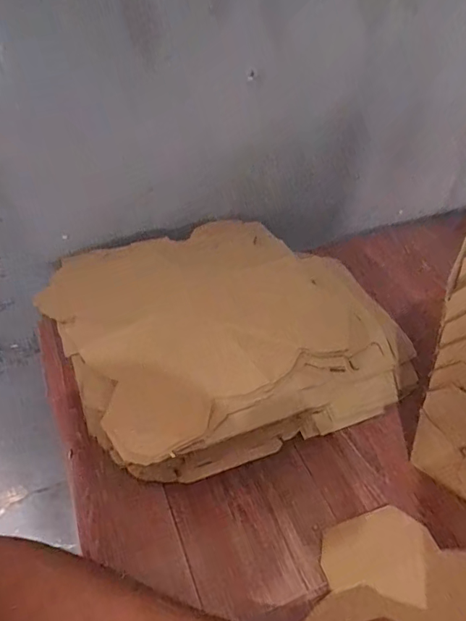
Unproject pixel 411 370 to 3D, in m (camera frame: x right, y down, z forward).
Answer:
(0.190, 0.064, 0.505)

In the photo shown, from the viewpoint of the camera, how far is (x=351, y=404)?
463 millimetres

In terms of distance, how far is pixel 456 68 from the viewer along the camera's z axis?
24.87 inches

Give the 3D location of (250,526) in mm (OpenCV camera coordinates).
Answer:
(14, 181, 398)

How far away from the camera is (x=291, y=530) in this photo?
394 mm

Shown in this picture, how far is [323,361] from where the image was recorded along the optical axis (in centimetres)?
44.6

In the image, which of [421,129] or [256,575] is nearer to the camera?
[256,575]

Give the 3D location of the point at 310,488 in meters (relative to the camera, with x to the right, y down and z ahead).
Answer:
(0.069, 0.158, 0.420)

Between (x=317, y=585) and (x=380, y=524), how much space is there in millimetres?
74

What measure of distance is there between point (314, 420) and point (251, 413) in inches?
3.38

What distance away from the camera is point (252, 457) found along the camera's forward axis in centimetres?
43.9

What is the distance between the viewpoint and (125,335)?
44.9 centimetres

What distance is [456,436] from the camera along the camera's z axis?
1.226 feet

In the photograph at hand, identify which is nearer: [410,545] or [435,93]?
[410,545]

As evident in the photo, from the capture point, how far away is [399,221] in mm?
785

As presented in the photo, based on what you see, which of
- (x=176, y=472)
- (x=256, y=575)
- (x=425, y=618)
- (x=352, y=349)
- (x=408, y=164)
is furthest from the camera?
(x=408, y=164)

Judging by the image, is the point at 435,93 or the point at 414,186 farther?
the point at 414,186

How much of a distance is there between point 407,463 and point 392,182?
1.493ft

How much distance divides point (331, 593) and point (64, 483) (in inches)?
26.67

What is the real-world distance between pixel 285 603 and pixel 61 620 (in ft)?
0.52

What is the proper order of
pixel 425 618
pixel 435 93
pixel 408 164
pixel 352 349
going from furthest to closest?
pixel 408 164 → pixel 435 93 → pixel 352 349 → pixel 425 618

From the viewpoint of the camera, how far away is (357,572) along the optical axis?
1.192 ft

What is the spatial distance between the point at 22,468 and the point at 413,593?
0.68 meters
